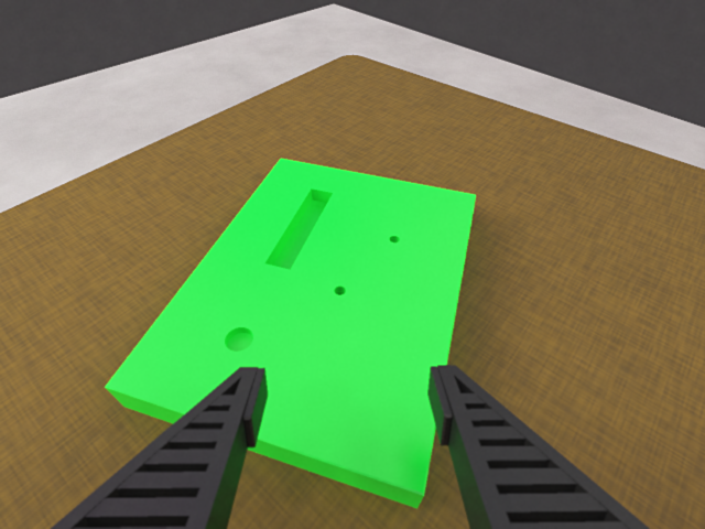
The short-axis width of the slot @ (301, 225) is 0.012 meters.
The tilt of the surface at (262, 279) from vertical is 90°.
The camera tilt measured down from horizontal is 48°.
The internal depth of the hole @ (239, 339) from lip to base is 0.004 meters.
